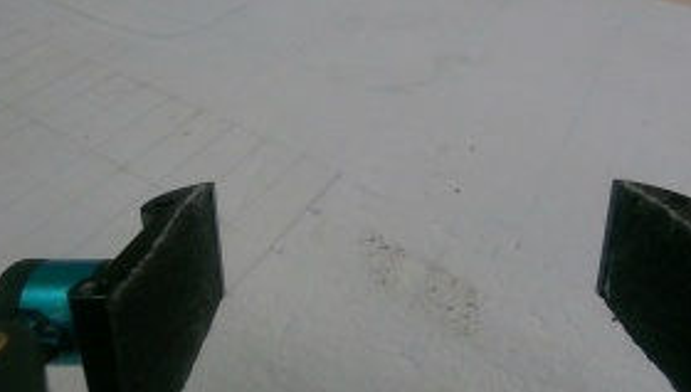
Of the mat at 425,85 and the spot at 420,154, the one nearer the lens is the spot at 420,154.
Between the spot at 112,173 and the mat at 425,85, the distance is 15.4 cm.
The estimated depth of the spot at 364,383 from the camera is 16.1 cm.
The nearer to the camera, of the spot at 85,70 and the spot at 519,240, is the spot at 519,240.
